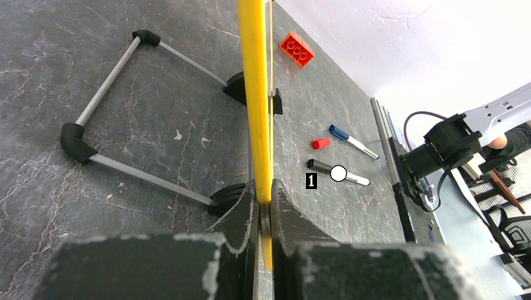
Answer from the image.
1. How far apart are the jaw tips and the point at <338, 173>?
23 cm.
